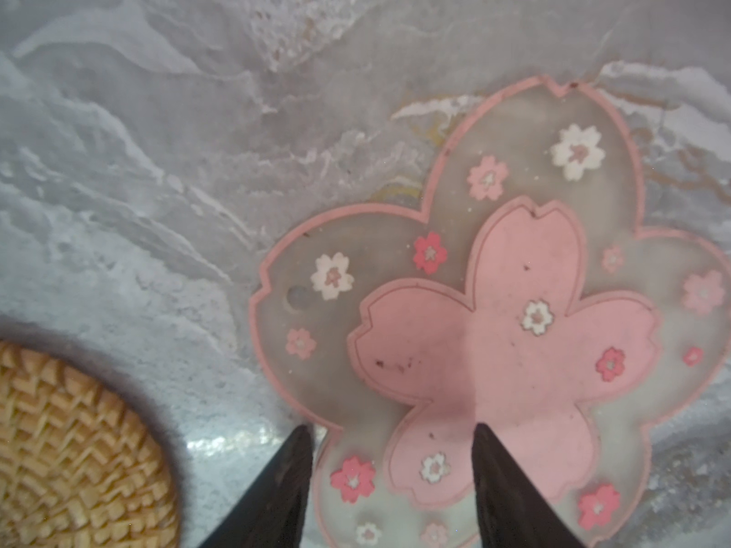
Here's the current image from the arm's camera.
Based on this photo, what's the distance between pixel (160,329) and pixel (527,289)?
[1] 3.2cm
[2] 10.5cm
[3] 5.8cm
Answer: 2
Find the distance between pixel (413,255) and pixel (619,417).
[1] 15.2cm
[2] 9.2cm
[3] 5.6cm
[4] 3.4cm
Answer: 2
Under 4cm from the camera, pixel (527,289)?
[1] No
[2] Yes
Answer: 1
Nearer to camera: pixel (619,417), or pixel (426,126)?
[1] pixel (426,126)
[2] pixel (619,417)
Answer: 1
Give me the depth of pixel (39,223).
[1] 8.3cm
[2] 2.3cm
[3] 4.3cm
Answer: 1
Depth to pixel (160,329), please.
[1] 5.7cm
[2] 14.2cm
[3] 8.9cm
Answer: 3
